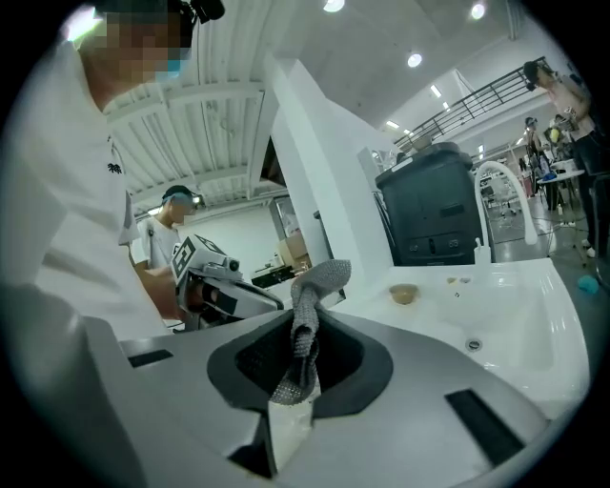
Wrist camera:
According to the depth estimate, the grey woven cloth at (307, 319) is 9 cm from the camera.
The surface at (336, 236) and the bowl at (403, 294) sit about 41 cm from each other.
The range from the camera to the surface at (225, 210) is 316 cm.
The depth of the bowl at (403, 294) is 50 cm.
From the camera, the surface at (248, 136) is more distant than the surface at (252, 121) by 27 cm.
